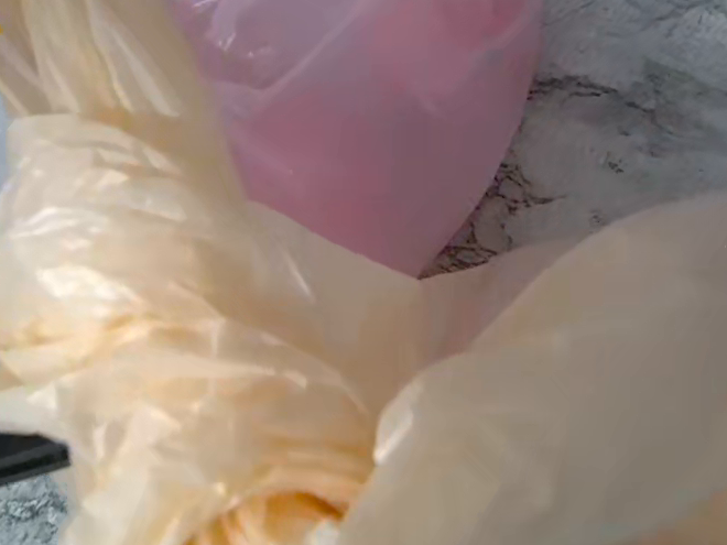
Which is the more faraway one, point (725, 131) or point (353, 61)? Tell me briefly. The more distant is point (725, 131).
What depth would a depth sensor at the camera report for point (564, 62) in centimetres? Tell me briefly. Somewhere near 34.9 cm.
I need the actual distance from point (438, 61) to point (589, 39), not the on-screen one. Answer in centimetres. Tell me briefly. I'd say 12.0 cm.
